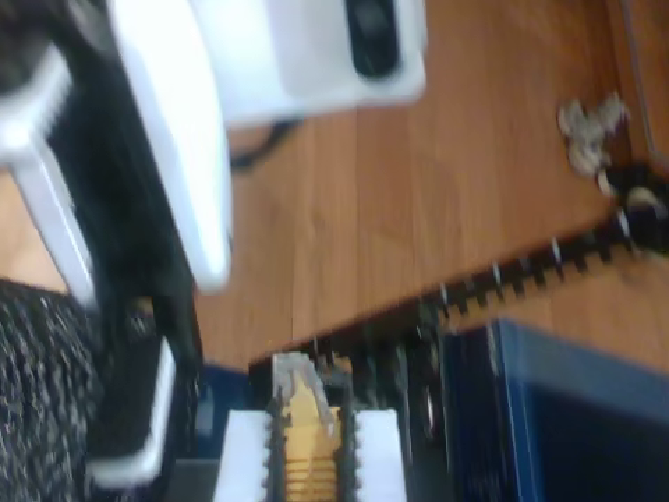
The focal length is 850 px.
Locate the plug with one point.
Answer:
(303, 413)

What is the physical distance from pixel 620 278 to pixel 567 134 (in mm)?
576

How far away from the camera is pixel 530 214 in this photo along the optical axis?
2.846 metres

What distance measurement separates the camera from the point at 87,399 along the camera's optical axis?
1.810 ft

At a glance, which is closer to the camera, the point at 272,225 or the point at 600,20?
the point at 272,225

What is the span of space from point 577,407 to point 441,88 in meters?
2.268

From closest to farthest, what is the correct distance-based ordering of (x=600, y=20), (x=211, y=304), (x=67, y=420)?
1. (x=67, y=420)
2. (x=211, y=304)
3. (x=600, y=20)

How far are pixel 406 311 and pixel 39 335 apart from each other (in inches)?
9.34

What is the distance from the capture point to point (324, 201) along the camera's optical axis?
214.9cm

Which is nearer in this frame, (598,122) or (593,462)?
(593,462)

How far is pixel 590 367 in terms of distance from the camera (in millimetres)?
577

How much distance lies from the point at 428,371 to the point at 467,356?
0.094ft

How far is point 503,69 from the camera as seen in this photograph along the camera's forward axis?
120.15 inches

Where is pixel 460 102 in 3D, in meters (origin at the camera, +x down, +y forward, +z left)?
(-0.484, 2.776, -0.411)

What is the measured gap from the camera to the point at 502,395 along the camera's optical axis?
1.659ft

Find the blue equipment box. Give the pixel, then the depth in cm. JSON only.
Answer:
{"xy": [559, 474], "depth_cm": 51.2}

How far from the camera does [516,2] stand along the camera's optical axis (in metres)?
3.296

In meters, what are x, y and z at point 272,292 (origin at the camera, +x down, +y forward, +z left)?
(0.094, 1.927, 0.141)

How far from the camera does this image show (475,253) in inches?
100.24
